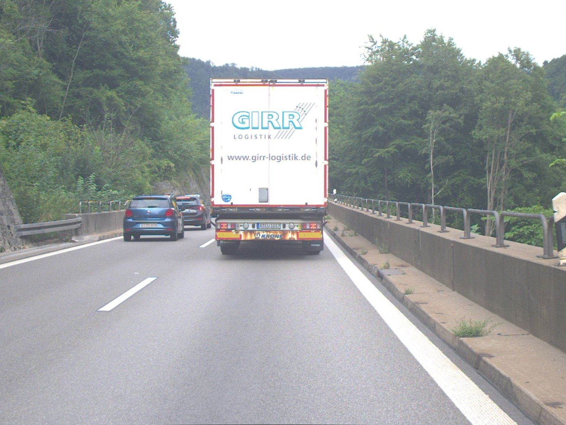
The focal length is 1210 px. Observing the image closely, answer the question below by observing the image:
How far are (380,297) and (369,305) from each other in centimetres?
124

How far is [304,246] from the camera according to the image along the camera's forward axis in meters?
27.3

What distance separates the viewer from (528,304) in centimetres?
1206

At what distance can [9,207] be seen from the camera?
31126 millimetres

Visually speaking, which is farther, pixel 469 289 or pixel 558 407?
pixel 469 289

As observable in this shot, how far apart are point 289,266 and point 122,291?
710 centimetres

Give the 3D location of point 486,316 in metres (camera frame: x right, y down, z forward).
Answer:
(2.30, 1.16, 13.74)

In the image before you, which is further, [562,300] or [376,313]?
[376,313]

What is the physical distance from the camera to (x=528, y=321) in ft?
39.3

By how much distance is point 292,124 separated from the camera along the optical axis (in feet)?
83.4

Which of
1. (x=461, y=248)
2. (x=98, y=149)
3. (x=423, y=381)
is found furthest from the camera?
(x=98, y=149)

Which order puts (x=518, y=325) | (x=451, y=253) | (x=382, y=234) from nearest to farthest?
(x=518, y=325), (x=451, y=253), (x=382, y=234)

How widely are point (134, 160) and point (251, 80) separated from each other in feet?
171

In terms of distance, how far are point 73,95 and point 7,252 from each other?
5152 centimetres

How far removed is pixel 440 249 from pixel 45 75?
56.6 meters

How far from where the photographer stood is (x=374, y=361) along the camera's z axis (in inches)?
436

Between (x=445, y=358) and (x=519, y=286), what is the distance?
5.05 ft

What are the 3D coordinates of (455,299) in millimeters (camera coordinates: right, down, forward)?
(2251, 1123, 15904)

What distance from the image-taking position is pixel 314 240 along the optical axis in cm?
2580

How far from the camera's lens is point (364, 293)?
1847 centimetres

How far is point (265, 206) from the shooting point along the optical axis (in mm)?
25457

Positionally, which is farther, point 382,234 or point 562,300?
point 382,234

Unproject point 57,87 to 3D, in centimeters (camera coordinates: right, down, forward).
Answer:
(-1462, -805, 7821)
